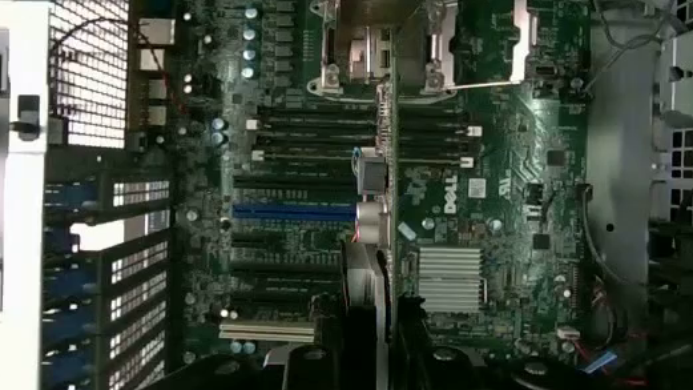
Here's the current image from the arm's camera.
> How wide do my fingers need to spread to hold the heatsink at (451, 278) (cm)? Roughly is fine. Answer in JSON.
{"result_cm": 4}
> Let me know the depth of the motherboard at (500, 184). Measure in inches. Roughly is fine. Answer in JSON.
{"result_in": 14}
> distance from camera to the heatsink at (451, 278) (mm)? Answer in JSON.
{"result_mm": 354}
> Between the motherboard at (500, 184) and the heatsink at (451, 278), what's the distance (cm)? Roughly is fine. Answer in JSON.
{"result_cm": 7}
